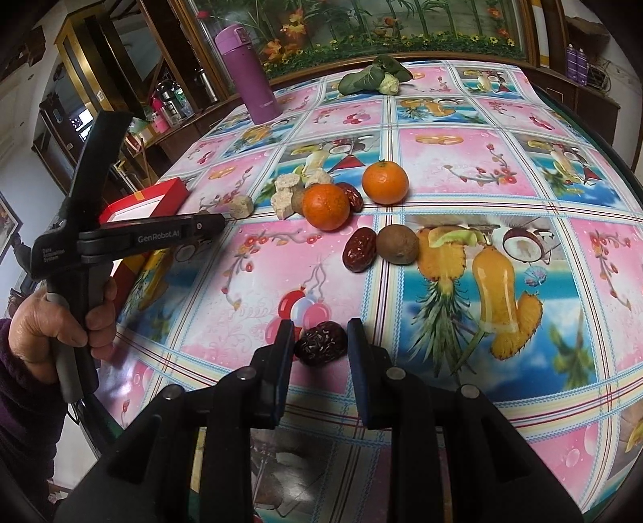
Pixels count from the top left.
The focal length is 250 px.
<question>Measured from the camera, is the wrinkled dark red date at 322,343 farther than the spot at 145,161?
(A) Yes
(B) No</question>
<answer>B</answer>
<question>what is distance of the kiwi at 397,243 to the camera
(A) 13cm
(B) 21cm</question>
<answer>A</answer>
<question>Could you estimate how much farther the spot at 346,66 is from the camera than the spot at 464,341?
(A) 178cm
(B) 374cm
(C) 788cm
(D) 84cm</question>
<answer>D</answer>
